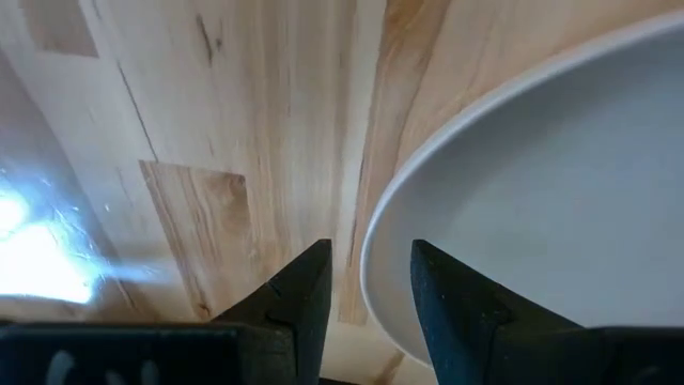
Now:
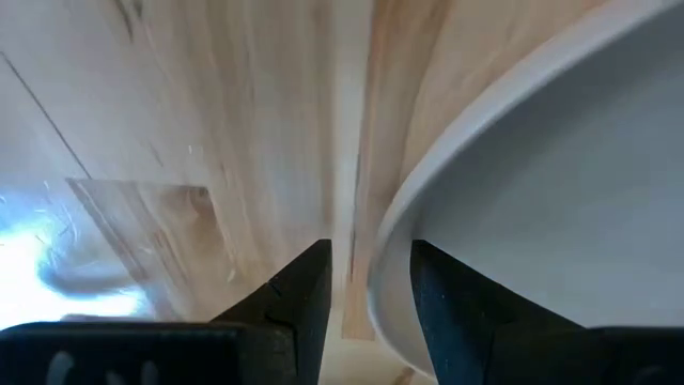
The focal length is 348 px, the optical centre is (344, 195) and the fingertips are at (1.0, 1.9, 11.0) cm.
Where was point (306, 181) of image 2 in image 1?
[321, 177]
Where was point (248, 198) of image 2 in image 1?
[274, 188]
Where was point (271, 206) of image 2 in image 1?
[292, 196]
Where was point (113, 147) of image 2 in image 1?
[180, 138]
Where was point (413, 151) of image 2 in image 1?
[402, 157]
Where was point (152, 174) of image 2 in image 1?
[204, 162]
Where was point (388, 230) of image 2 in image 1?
[381, 217]
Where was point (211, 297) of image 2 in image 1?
[231, 273]
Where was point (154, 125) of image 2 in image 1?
[214, 124]
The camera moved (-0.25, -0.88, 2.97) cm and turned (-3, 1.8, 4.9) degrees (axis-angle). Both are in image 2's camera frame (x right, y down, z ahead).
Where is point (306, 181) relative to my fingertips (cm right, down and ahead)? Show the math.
Match in image 1: (321, 177)
Lens distortion: small
Corrected for the turn = (321, 177) rotated by (3, -1.8, -4.9) degrees = (308, 161)
Disparity in y = 161 - 181 = -20 px
Pixels from centre = 161 - 195 = -34 px
Depth = (focal length · move down - pixels from centre · move ahead) / disparity = (348 · (-0.88) - (-34) · 2.97) / (-20) = (-306.24 - (-100.98)) / (-20) = -205.26 / (-20) = 10.3 cm
Right of the camera = (x - centre x) · depth / focal length = (306 - 344) · 10.3 / 348 = -1.1 cm
Down from the camera = (y - centre y) · depth / focal length = (181 - 195) · 10.3 / 348 = -0.4 cm
From the fingertips = (right, down, depth) - fingertips = (-1.1, -0.4, 10.3) - (1.0, 1.9, 11.0) = (-2.1, -2.3, -0.7) cm
Would the fingertips close on that exact spot? no
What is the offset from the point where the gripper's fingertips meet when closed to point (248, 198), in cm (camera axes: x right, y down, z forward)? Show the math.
Match in image 1: (274, 188)
Lens distortion: small
Corrected for the turn = (274, 188) rotated by (3, -1.8, -4.9) degrees = (261, 176)
Disparity in y = 176 - 198 = -22 px
Pixels from centre = 176 - 195 = -19 px
Depth = (focal length · move down - pixels from centre · move ahead) / disparity = (348 · (-0.88) - (-19) · 2.97) / (-22) = (-306.24 - (-56.43)) / (-22) = -249.81 / (-22) = 11.4 cm
Right of the camera = (x - centre x) · depth / focal length = (248 - 344) · 11.4 / 348 = -3.1 cm
Down from the camera = (y - centre y) · depth / focal length = (198 - 195) · 11.4 / 348 = 0.1 cm
From the fingertips = (right, down, depth) - fingertips = (-3.1, 0.1, 11.4) - (1.0, 1.9, 11.0) = (-4.1, -1.8, 0.4) cm
Would the fingertips close on that exact spot? maybe
